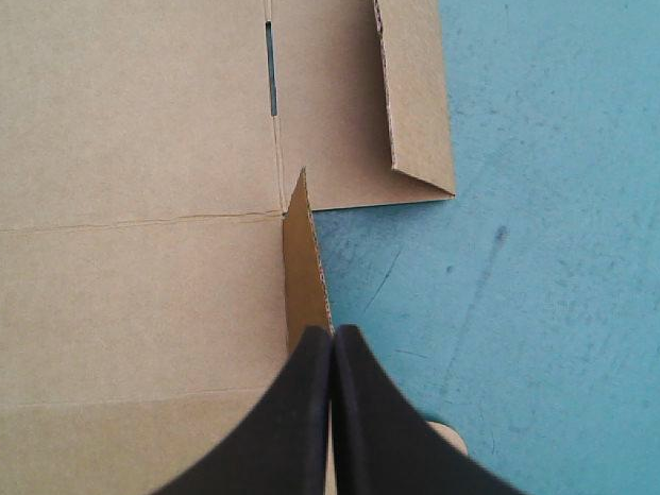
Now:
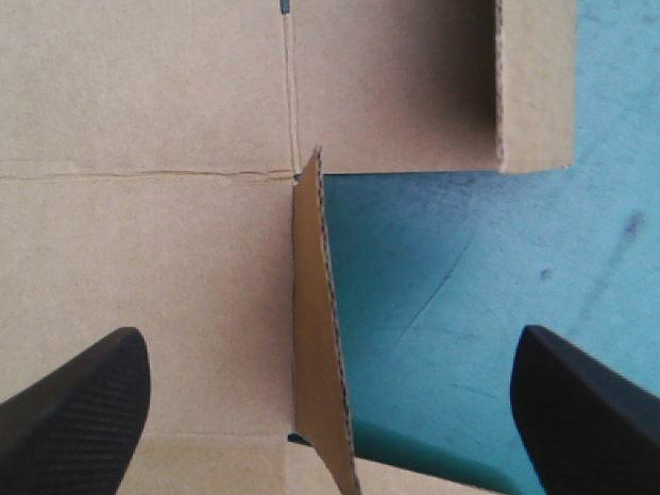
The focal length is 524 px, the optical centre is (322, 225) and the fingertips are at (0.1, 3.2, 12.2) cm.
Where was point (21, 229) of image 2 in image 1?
[93, 259]
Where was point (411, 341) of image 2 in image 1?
[366, 321]
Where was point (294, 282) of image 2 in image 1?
[286, 279]
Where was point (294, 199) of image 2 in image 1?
[284, 226]
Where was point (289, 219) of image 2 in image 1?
[280, 241]
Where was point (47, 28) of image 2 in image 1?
[118, 128]
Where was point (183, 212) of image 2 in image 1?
[208, 241]
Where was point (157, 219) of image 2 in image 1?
[191, 247]
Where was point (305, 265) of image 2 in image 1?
[294, 253]
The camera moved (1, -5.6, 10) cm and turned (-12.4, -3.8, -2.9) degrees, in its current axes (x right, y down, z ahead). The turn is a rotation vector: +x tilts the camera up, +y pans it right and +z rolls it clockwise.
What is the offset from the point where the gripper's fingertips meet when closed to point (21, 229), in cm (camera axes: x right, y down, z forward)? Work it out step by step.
Match in image 1: (93, 259)
Lens distortion: small
Corrected for the turn = (93, 259) rotated by (12.4, 3.8, 2.9) degrees = (132, 135)
Disparity in x = 132 − 21 = 111 px
Pixels from centre = 132 − 322 = -190 px
Depth = (focal length × move right − pixels from centre × move ahead) / disparity = (524 × 1 − (-190) × 10) / 111 = (524 − (-1900)) / 111 = 2424 / 111 = 21.8 cm
Right of the camera ≈ -12.3 cm
Down from the camera ≈ 0.2 cm
Offset = (right, down, depth) − fingertips = (-12.3, 0.2, 21.8) − (0.1, 3.2, 12.2) = (-12.4, -3.0, 9.6) cm
If I closed now, would that point be between the fingertips? no
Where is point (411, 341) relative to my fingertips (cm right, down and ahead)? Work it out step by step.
Match in image 1: (366, 321)
Lens distortion: small
Corrected for the turn = (366, 321) rotated by (12.4, 3.8, 2.9) degrees = (398, 210)
Disparity in y = 210 − 341 = -131 px
Pixels from centre = 210 − 225 = -15 px
Depth = (focal length × move down − pixels from centre × move ahead) / disparity = (524 × (-5.6) − (-15) × 10) / (-131) = (-2934.4 − (-150)) / (-131) = -2784.4 / (-131) = 21.3 cm
Right of the camera = (x − centre x) × depth / focal length = (411 − 322) × 21.3 / 524 = 3.6 cm
Down from the camera = (y − centre y) × depth / focal length = (341 − 225) × 21.3 / 524 = 4.7 cm
Offset = (right, down, depth) − fingertips = (3.6, 4.7, 21.3) − (0.1, 3.2, 12.2) = (3.5, 1.5, 9.1) cm
If I closed now, would that point be between the fingertips? no
